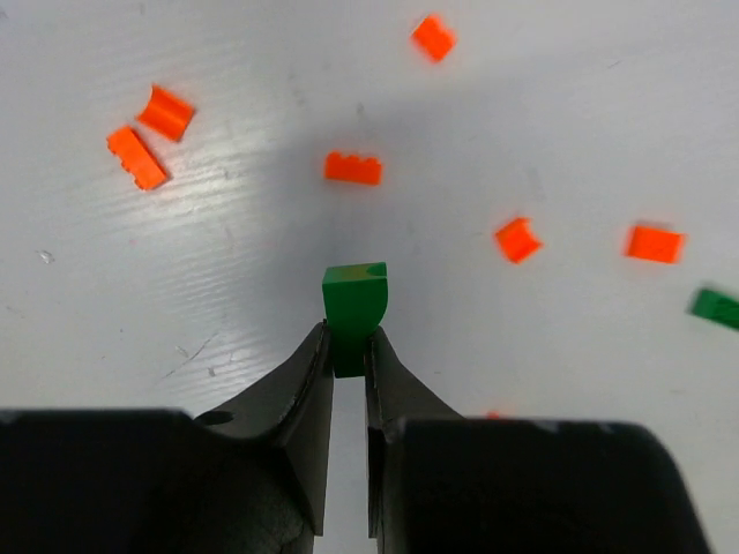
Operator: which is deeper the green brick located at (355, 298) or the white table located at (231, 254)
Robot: The white table.
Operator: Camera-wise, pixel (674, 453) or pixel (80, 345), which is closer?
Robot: Pixel (80, 345) is closer.
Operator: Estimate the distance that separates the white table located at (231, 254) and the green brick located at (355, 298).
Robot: Just about 87 mm.
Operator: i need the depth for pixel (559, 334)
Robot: Pixel (559, 334) sits about 235 mm away.
